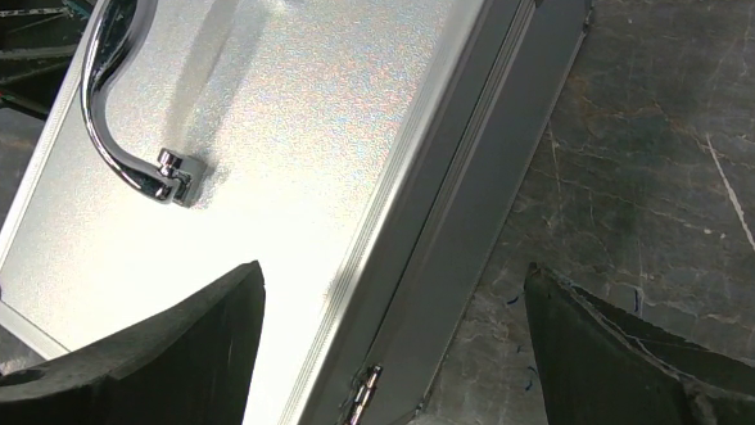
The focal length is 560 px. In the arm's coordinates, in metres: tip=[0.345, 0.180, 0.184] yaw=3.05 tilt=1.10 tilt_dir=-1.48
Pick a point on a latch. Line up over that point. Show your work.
Latch: pixel (366, 389)
Where the gripper would land: (500, 293)
Offset right in the picture ≈ -0.029 m
Offset up in the picture ≈ -0.038 m
Picture right, in the arm's axes = (cos(yaw), sin(yaw)) = (cos(3.05), sin(3.05)) = (-0.996, 0.091)
Picture up, in the arm's axes = (-sin(yaw), cos(yaw)) = (-0.091, -0.996)
Move = offset right × picture right + offset up × picture up = -0.029 × (-0.996, 0.091) + (-0.038) × (-0.091, -0.996) = (0.032, 0.035) m
Target = tip + move = (0.345, 0.180) + (0.032, 0.035) = (0.377, 0.215) m
Distance to move = √(0.032² + 0.035²) = 0.047 m
Lined up before the move (within 0.02 m)? 0.047 ≥ 0.02, so no
